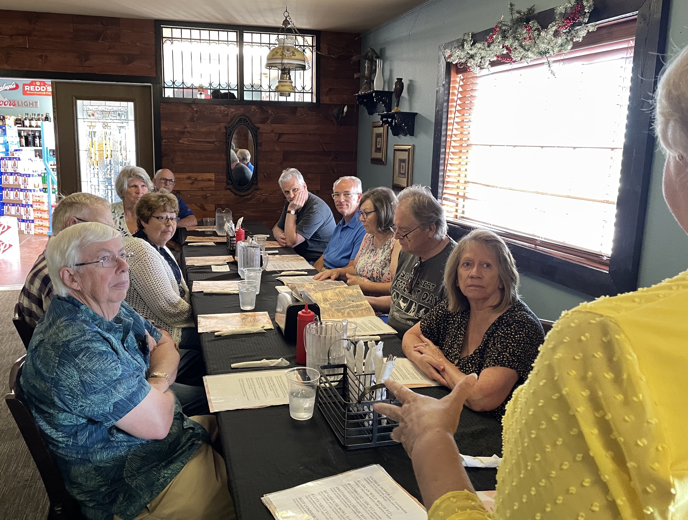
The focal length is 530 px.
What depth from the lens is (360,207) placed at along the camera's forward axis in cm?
313

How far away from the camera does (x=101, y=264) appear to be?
1.55 metres

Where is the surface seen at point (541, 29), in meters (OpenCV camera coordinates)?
(1.08, -1.25, 2.89)

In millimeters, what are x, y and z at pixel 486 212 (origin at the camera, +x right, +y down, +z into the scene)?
(976, -327, 3629)

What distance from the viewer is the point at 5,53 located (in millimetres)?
5195

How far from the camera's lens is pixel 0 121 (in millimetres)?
8023

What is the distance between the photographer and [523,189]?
3.21 m

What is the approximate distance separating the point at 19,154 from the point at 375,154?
5.91m

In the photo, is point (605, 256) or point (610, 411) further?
point (605, 256)

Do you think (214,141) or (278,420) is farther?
(214,141)

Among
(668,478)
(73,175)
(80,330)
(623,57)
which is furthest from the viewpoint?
(73,175)

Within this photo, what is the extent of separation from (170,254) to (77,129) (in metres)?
3.53

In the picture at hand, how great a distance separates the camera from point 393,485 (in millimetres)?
1083

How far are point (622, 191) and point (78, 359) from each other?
2.27 meters

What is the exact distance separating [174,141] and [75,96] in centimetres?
108

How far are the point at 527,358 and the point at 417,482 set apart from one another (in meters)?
0.72

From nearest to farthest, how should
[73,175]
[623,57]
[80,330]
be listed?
[80,330]
[623,57]
[73,175]

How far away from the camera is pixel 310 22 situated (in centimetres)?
537

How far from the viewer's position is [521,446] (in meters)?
0.55

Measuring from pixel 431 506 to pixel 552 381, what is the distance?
33cm

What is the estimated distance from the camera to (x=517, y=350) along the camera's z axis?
5.05 feet

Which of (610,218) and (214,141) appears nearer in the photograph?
(610,218)

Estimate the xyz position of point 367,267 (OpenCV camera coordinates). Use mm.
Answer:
(139, 41, 3131)
